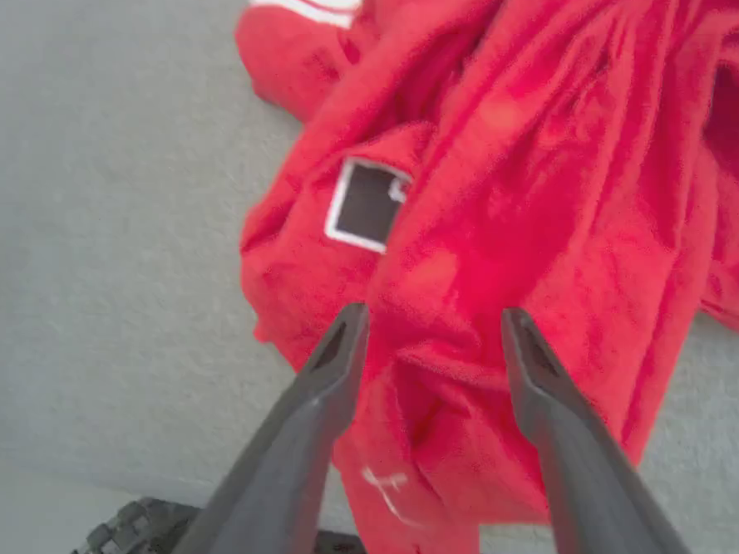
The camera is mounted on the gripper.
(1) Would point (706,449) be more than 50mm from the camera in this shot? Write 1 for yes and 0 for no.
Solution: 1
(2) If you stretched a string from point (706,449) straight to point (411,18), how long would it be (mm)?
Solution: That's roughly 174mm.
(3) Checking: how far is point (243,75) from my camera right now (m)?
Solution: It's about 0.238m away.
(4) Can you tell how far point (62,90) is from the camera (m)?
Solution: 0.321m from the camera.
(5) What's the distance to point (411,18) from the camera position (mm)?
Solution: Its depth is about 135mm.
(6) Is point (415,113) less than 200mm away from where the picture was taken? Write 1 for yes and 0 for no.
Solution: 1
